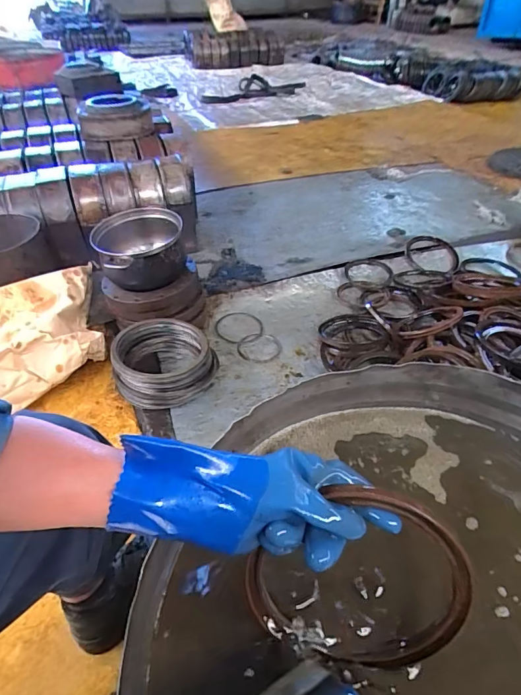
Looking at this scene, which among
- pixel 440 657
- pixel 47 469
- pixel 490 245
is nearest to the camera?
pixel 47 469

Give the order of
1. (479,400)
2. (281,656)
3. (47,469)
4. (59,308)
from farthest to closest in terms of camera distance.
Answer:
1. (59,308)
2. (479,400)
3. (281,656)
4. (47,469)

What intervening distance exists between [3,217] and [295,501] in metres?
1.273

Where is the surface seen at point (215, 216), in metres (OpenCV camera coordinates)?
(-0.183, -0.538, 1.734)

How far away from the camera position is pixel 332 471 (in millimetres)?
355

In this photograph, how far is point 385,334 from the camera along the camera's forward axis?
106.4 cm

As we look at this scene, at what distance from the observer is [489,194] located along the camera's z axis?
83.09 inches

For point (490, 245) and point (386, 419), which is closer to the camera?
point (386, 419)

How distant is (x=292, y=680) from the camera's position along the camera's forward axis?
356mm

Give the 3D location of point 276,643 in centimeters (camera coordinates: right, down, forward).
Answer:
(1.5, 27.3, 38.9)

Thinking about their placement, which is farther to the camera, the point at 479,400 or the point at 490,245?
the point at 490,245

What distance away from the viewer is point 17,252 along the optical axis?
103.2cm

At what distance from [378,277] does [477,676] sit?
3.482 ft

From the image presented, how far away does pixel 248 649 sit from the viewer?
15.34 inches

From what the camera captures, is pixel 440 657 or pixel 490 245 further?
pixel 490 245

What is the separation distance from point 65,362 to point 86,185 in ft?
2.117

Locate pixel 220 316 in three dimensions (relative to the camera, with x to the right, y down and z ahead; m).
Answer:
(-0.110, -0.087, 1.168)

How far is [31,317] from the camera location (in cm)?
96.6

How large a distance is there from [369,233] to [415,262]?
289mm

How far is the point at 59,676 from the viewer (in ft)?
2.041

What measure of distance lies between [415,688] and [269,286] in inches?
39.66

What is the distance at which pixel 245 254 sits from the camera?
148.2cm

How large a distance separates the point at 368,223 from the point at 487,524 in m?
1.429
